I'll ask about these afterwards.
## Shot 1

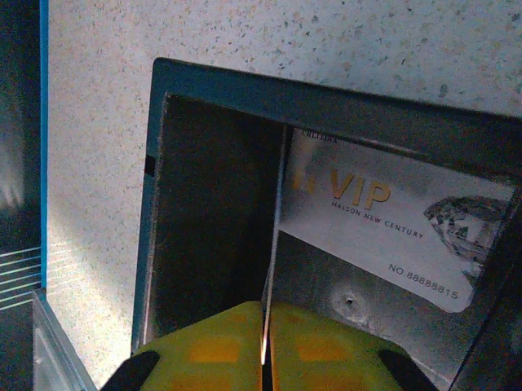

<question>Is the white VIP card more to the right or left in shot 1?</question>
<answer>Right.</answer>
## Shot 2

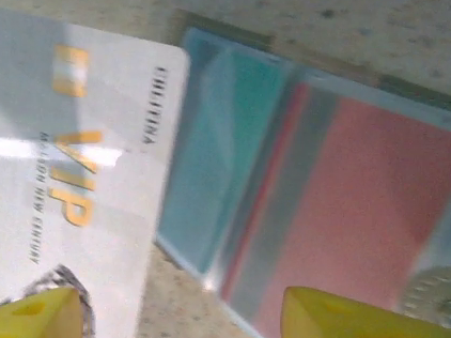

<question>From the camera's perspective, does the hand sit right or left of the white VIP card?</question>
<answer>Right.</answer>
